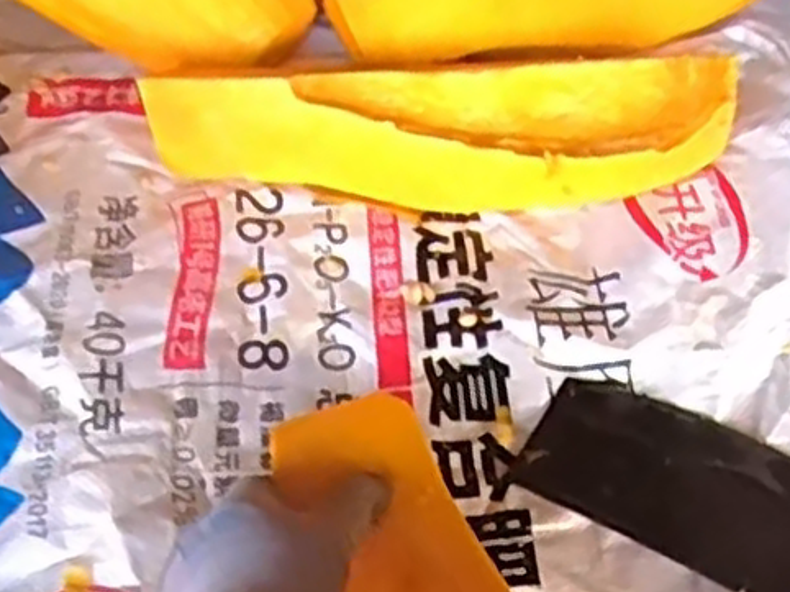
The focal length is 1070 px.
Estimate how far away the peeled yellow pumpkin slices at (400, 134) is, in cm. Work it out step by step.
Edges: (156, 149), (734, 122)
Actual span ≈ 36.5 cm
Apparent span = √((734 - 156)² + (149 - 122)²) = 579 px
Distance from the camera = focal length · actual span / apparent span = 1070 · 36.5 / 579 = 67.5 cm
